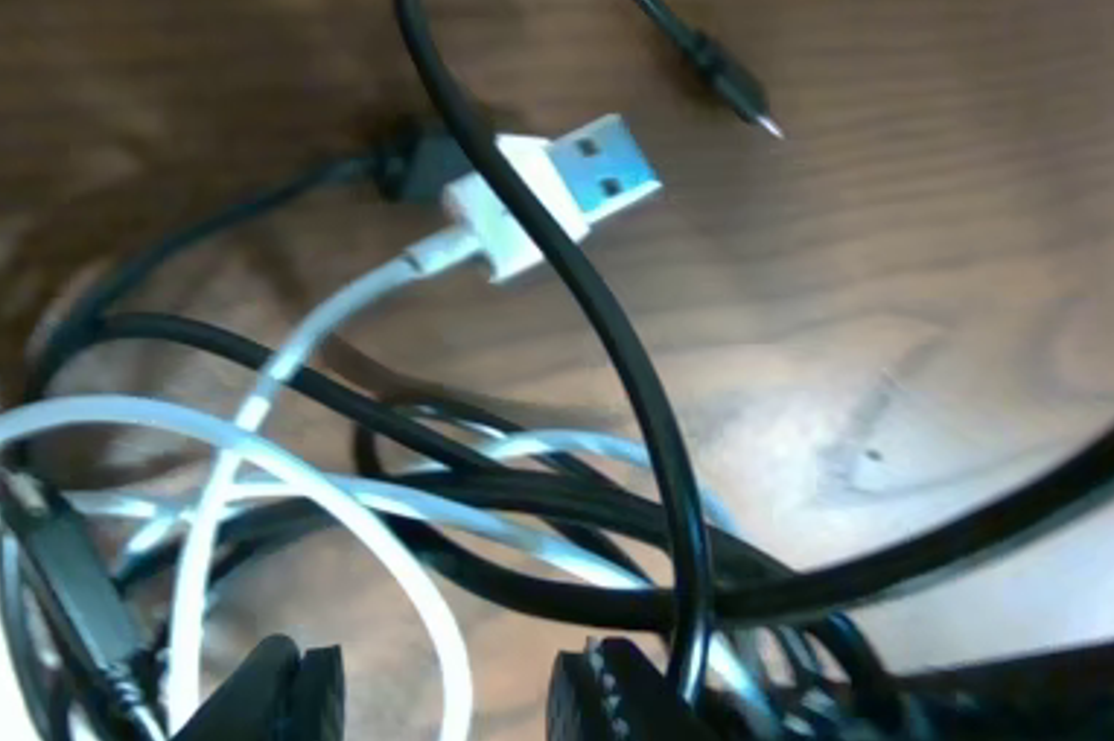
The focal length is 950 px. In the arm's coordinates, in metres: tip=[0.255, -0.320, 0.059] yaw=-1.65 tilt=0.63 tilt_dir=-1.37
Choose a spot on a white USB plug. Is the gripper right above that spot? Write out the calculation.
White USB plug: pixel (590, 176)
Spot straight below the gripper: (193, 466)
Gap right in the image: about 0.076 m
Gap up in the image: about 0.042 m
Image right, in the arm's axes = (cos(yaw), sin(yaw)) = (cos(-1.65), sin(-1.65)) = (-0.079, -0.997)
Image up, in the arm's axes = (-sin(yaw), cos(yaw)) = (0.997, -0.079)
Move = gap right * image right + gap up * image up = 0.076 * (-0.079, -0.997) + 0.042 * (0.997, -0.079) = (0.036, -0.079) m
Target = tip + move = (0.255, -0.320) + (0.036, -0.079) = (0.291, -0.399) m
Distance to move = sqrt(0.036^2 + (-0.079)^2) = 0.087 m
Lined up (within 0.02 m)? 0.087 >= 0.02, so no
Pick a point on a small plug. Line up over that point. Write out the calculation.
Small plug: pixel (724, 74)
Spot straight below the gripper: (193, 466)
Gap right in the image: about 0.110 m
Gap up in the image: about 0.060 m
Image right, in the arm's axes = (cos(yaw), sin(yaw)) = (cos(-1.65), sin(-1.65)) = (-0.079, -0.997)
Image up, in the arm's axes = (-sin(yaw), cos(yaw)) = (0.997, -0.079)
Move = gap right * image right + gap up * image up = 0.110 * (-0.079, -0.997) + 0.060 * (0.997, -0.079) = (0.051, -0.114) m
Target = tip + move = (0.255, -0.320) + (0.051, -0.114) = (0.306, -0.434) m
Distance to move = sqrt(0.051^2 + (-0.114)^2) = 0.125 m
Lined up already (within 0.02 m)? 0.125 >= 0.02, so no
